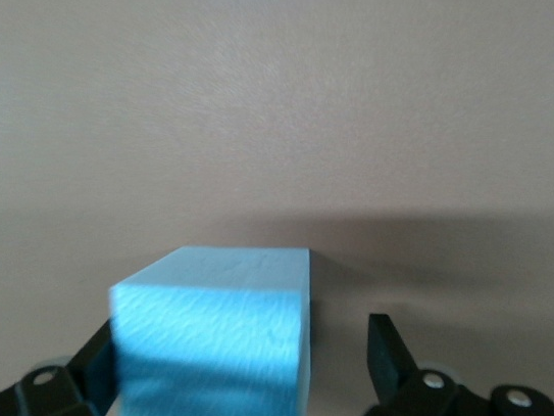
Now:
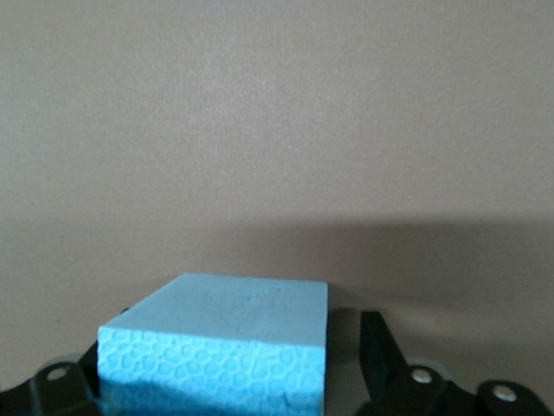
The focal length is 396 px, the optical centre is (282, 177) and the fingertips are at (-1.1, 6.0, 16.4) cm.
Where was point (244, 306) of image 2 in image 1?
[235, 268]
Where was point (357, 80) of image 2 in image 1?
[353, 67]
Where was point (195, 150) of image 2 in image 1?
[207, 129]
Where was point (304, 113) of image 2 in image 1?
[305, 97]
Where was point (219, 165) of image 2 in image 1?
[229, 142]
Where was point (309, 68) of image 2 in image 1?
[310, 56]
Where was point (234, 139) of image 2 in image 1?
[242, 119]
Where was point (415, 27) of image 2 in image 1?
[406, 20]
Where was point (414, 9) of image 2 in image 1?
[405, 3]
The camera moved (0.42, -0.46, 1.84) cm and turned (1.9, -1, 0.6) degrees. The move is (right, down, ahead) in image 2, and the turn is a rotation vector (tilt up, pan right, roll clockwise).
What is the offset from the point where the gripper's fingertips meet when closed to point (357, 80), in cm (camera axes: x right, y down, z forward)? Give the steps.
Same point in image 1: (353, 67)
Lens distortion: small
Corrected for the turn = (353, 67) rotated by (-1.9, 1, -0.6) degrees = (358, 80)
Shift in x = 358 - 357 = 1 px, too small to triangulate
Depth by eye ~ 15.1 cm
Right of the camera = (x - centre x) * depth / focal length = (357 - 282) * 15.1 / 396 = 2.9 cm
Down from the camera = (y - centre y) * depth / focal length = (80 - 177) * 15.1 / 396 = -3.7 cm
From the fingertips = (right, down, depth) - fingertips = (2.9, -3.7, 15.1) - (-1.1, 6.0, 16.4) = (4.0, -9.7, -1.3) cm
If I closed now, would that point be between the fingertips? no
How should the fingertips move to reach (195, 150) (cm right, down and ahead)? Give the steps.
Same point in image 1: (207, 129)
Lens distortion: small
Corrected for the turn = (207, 129) rotated by (-1.9, 1, -0.6) degrees = (214, 143)
Shift in x = 214 - 195 = 19 px
Pixels from centre = 214 - 282 = -68 px
Depth = (focal length * move right - pixels from centre * move ahead) / shift = (396 * 0.42 - (-68) * 1.84) / 19 = (166.32 - (-125.12)) / 19 = 291.44 / 19 = 15.3 cm
Right of the camera = (x - centre x) * depth / focal length = (195 - 282) * 15.3 / 396 = -3.4 cm
Down from the camera = (y - centre y) * depth / focal length = (150 - 177) * 15.3 / 396 = -1.0 cm
From the fingertips = (right, down, depth) - fingertips = (-3.4, -1.0, 15.3) - (-1.1, 6.0, 16.4) = (-2.3, -7.0, -1.1) cm
If I closed now, would that point be between the fingertips? no
